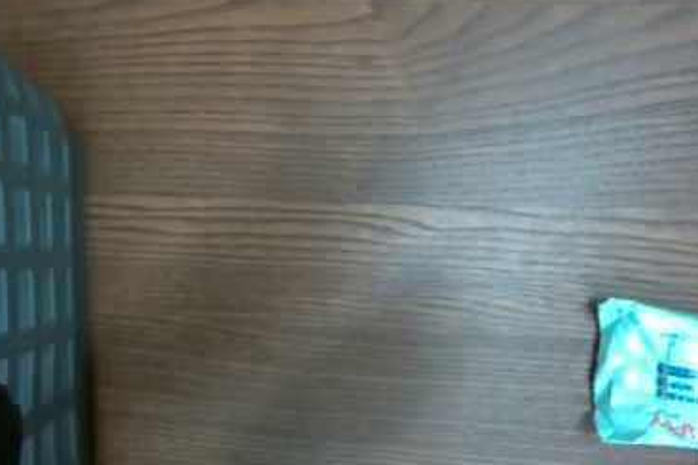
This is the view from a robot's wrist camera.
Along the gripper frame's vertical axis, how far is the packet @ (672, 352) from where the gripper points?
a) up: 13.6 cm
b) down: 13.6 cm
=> b)
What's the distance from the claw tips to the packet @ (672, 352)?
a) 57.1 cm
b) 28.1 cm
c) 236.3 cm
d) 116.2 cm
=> b)
